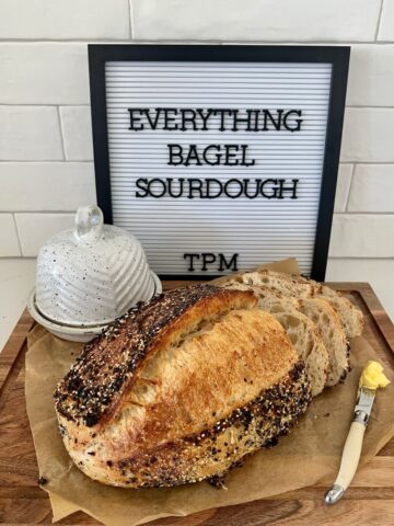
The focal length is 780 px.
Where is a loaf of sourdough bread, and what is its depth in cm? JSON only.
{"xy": [182, 390], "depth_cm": 67.2}
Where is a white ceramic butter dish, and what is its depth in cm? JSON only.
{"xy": [89, 277], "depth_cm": 78.1}
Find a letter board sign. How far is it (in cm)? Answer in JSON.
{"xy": [220, 152], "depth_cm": 86.5}
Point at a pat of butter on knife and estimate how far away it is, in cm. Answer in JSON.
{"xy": [357, 429], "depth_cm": 71.5}
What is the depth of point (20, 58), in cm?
82.7
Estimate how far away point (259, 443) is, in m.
0.70
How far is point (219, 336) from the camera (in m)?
0.70
